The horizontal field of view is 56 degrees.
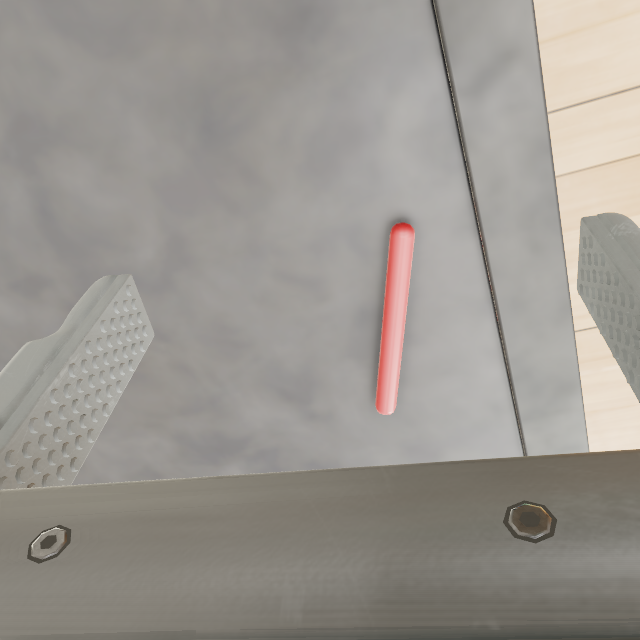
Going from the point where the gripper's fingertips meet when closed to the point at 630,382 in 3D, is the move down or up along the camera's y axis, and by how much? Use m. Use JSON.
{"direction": "down", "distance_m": 0.022}

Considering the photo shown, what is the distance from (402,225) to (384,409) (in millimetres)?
122

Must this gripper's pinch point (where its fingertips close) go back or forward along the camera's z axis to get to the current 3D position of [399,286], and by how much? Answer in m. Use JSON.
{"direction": "forward", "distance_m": 0.171}

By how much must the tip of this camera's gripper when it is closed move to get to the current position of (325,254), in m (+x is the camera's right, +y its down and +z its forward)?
(-0.004, -0.026, 0.178)

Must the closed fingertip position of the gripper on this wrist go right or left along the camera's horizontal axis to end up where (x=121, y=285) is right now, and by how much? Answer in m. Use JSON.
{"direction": "left", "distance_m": 0.057}

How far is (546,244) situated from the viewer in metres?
0.311

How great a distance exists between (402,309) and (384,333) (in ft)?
0.065

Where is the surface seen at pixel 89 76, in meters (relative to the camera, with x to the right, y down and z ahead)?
(-0.112, -0.118, 0.289)

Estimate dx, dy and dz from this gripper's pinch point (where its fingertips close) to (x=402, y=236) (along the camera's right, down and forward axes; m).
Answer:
(0.035, -0.033, 0.156)

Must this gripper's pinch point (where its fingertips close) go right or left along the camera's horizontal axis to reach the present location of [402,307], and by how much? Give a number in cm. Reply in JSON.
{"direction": "right", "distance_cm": 3.9}

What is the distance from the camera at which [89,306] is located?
0.466ft

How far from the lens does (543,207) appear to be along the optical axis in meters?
0.300

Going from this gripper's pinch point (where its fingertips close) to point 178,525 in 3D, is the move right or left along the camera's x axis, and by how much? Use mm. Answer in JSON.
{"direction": "left", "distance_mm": 22}

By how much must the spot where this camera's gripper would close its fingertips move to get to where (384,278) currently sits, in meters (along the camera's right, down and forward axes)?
(0.029, -0.013, 0.183)

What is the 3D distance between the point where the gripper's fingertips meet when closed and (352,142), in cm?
16.3

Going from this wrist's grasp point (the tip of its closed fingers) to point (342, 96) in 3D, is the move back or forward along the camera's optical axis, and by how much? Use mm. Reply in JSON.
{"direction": "forward", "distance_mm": 132}

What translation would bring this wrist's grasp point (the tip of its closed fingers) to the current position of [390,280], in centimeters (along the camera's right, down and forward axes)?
(3.1, -1.1, 17.2)

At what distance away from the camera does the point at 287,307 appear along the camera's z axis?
351mm

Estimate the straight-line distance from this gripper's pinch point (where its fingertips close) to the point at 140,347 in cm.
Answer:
5.7
